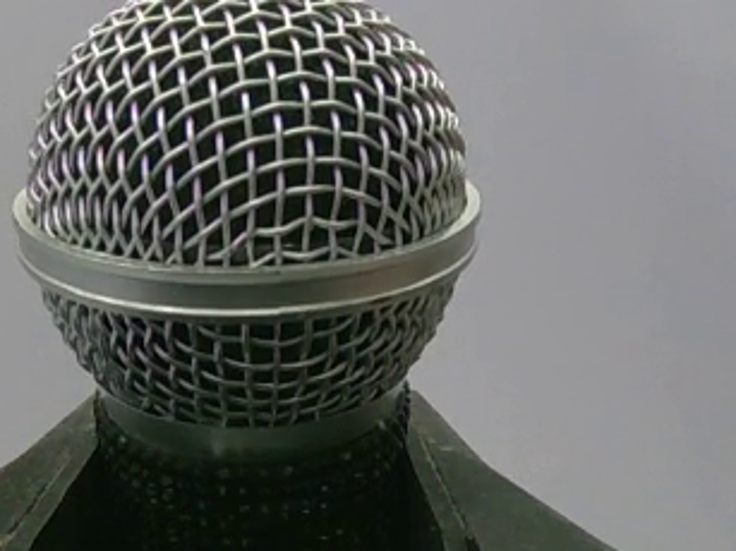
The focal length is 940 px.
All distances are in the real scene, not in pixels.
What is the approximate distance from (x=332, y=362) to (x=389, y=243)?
0.046 ft

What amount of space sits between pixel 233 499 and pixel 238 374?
0.016 metres

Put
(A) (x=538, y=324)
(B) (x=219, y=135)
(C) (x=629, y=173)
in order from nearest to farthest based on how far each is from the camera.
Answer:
(B) (x=219, y=135) → (C) (x=629, y=173) → (A) (x=538, y=324)

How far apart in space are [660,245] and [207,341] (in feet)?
2.153

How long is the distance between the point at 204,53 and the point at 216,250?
2.0 cm

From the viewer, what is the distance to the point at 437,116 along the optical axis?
0.341ft

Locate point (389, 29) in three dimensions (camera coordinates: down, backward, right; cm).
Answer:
(-2.7, -10.6, 0.2)

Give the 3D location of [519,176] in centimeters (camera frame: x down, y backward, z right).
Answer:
(-7.8, -75.0, 11.7)

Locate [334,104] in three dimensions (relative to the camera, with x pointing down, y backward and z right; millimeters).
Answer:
(-17, -94, -3)

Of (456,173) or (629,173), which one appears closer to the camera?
(456,173)

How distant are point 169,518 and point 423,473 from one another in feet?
0.097

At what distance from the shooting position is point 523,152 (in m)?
0.745

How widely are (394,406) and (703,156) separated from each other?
0.621 metres

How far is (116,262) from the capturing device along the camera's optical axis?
0.303 feet

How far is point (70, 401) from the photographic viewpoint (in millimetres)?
758

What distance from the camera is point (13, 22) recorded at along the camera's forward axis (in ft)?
2.215

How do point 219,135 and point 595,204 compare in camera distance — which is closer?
point 219,135

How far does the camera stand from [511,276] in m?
0.771

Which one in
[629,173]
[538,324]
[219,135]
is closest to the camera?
[219,135]

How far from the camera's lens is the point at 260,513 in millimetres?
104

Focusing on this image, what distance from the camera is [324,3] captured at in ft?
0.335

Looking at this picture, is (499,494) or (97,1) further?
(97,1)

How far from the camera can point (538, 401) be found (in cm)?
77.9
